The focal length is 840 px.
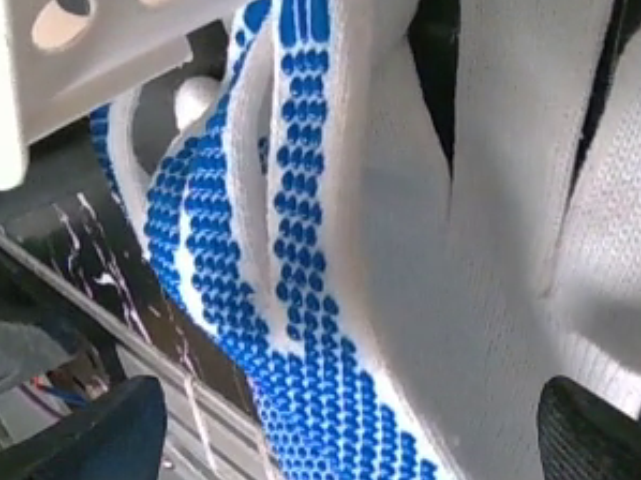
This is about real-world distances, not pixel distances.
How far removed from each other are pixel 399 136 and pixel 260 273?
3.8 centimetres

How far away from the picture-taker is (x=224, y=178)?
14.4 cm

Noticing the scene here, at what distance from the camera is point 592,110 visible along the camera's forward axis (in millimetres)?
138

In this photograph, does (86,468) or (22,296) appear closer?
(86,468)

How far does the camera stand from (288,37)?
129 mm

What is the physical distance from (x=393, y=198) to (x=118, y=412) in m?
0.063

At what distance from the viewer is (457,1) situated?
0.150 meters

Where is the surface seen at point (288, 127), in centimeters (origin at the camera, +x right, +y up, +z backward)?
(-0.5, 1.7, -13.2)

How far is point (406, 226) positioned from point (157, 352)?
0.766 ft

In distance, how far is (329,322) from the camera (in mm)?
133

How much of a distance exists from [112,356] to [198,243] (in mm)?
278

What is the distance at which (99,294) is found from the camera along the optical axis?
0.390m

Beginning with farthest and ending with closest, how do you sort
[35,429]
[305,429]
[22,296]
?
1. [35,429]
2. [22,296]
3. [305,429]

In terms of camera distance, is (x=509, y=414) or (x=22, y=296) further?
(x=22, y=296)

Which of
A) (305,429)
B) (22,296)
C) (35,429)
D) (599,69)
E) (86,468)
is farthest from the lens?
(35,429)

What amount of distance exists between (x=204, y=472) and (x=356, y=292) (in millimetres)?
302

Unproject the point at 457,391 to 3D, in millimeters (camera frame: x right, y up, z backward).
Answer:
(25, -28, -154)

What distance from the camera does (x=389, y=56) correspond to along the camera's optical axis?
15.3 cm

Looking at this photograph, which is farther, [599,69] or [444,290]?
[444,290]

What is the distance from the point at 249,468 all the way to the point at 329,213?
10.03 inches

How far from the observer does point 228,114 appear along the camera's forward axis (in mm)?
141

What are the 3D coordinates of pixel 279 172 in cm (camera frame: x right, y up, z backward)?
(-0.6, 1.0, -13.3)

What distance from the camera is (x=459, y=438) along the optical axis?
0.480 ft
